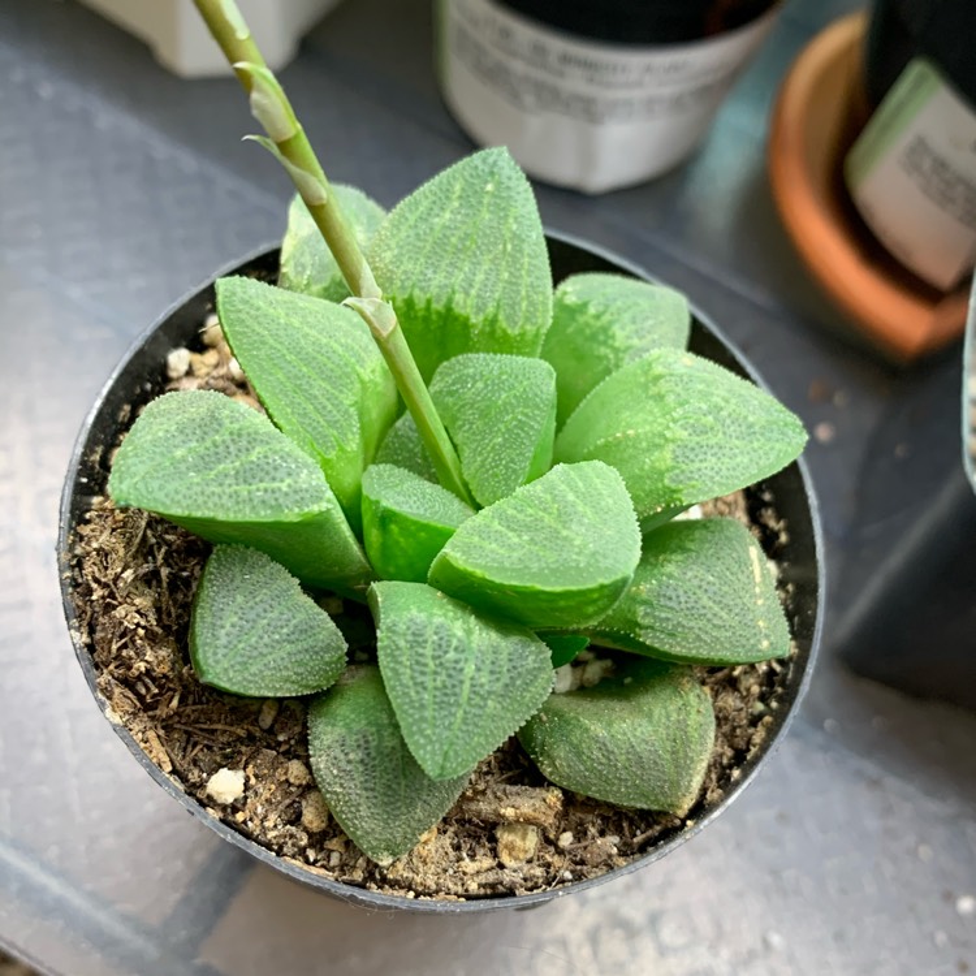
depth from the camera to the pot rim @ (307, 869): 17 centimetres
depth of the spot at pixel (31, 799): 23 centimetres
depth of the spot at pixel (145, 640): 17 centimetres
